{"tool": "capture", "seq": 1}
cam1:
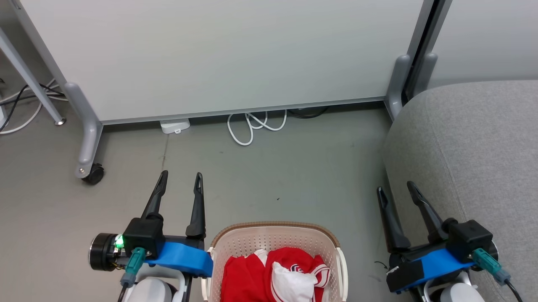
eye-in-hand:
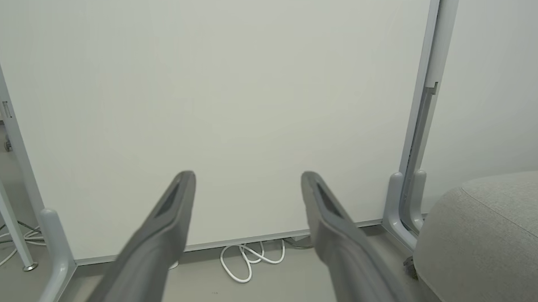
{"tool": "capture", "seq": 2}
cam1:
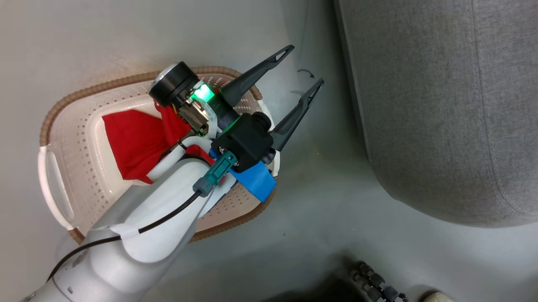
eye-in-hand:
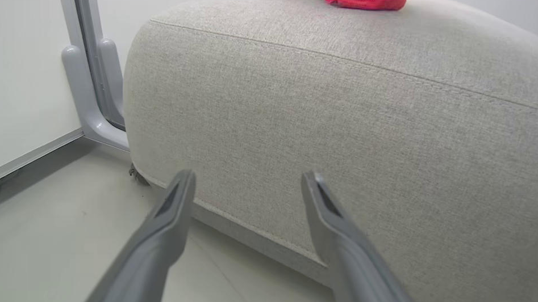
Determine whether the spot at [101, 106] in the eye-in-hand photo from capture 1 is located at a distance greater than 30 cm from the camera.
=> yes
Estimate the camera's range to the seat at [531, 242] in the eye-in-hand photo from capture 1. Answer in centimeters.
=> about 41 cm
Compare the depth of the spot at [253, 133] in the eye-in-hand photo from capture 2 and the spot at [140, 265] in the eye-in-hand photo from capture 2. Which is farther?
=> the spot at [253, 133] in the eye-in-hand photo from capture 2
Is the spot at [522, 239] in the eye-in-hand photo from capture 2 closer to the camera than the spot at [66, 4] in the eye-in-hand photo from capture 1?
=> yes
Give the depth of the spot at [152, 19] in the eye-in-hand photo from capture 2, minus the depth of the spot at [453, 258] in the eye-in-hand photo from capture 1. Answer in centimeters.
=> -19 cm
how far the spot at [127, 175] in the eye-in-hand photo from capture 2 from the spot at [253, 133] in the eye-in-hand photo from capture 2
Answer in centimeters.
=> about 42 cm
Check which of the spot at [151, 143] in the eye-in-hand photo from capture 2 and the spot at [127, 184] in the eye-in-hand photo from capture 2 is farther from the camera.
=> the spot at [127, 184] in the eye-in-hand photo from capture 2
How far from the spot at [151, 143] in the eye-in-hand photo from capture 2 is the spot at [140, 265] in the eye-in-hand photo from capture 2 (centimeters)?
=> about 32 cm
